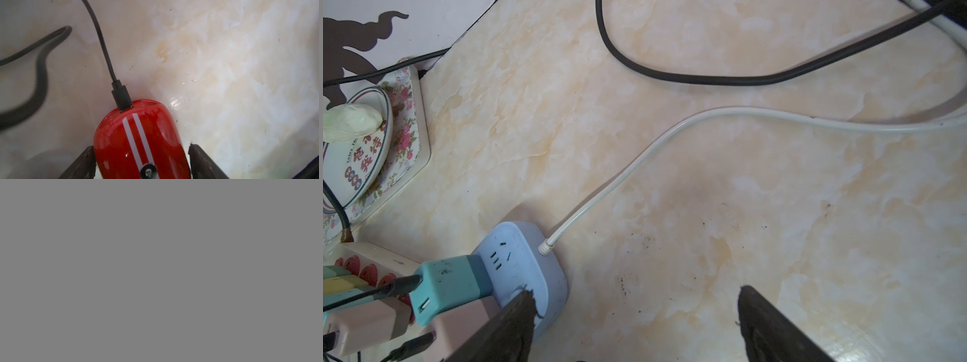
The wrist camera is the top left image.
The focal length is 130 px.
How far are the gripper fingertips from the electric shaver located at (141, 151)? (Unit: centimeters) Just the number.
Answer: 2.8
